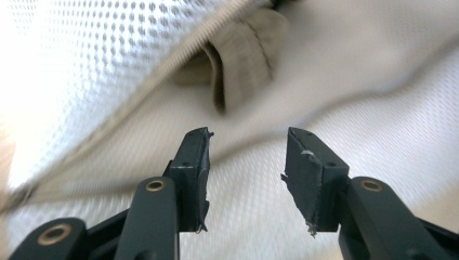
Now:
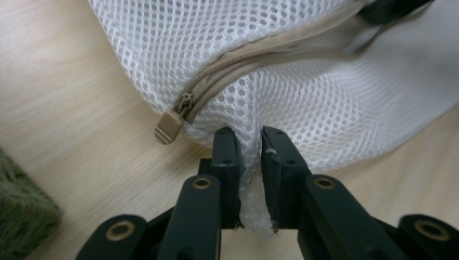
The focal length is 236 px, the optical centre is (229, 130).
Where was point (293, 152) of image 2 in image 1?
on the gripper
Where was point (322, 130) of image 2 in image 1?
hidden
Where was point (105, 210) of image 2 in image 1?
out of view
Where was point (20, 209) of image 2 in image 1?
out of view
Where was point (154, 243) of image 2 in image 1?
on the gripper
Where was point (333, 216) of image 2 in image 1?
on the gripper
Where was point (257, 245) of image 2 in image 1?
out of view
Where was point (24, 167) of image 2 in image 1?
out of view
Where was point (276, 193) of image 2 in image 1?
on the gripper
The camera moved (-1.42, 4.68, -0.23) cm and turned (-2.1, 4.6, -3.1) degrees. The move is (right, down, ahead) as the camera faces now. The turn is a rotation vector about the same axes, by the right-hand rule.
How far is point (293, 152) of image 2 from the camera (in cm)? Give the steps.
In image 1: it moves with the camera, so can't triangulate
Depth by eye ≈ 7.9 cm
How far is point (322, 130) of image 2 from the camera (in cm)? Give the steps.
In image 1: hidden, so can't triangulate
Depth by eye ≈ 13.1 cm
